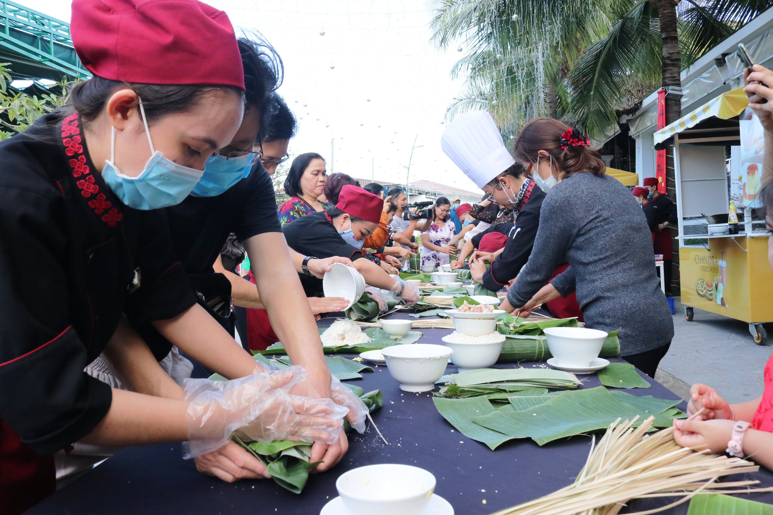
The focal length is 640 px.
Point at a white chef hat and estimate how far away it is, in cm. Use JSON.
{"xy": [476, 147], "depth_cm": 254.1}
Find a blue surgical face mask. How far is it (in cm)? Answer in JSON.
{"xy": [151, 179], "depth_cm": 87.8}
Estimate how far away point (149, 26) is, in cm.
83.6
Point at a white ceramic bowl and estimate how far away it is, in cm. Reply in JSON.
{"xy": [416, 365], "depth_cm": 109.2}
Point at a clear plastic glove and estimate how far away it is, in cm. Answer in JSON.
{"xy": [256, 412], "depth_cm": 84.0}
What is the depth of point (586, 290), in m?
1.629
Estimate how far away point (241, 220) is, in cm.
126.5
